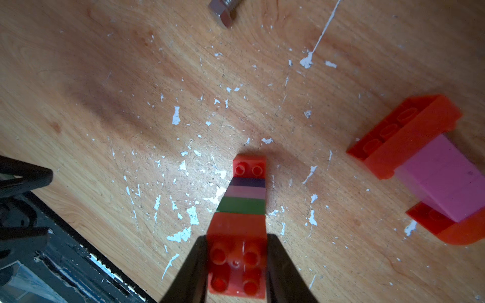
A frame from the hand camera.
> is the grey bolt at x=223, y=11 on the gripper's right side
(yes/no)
No
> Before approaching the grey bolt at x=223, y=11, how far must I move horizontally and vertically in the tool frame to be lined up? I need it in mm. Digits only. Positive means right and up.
(-14, 120)
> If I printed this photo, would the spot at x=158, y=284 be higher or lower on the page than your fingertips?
Lower
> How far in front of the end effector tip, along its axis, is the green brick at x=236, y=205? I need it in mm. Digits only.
22
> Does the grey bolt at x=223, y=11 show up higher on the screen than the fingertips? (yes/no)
Yes
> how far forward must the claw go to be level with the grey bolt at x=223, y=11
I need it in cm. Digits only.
11.3
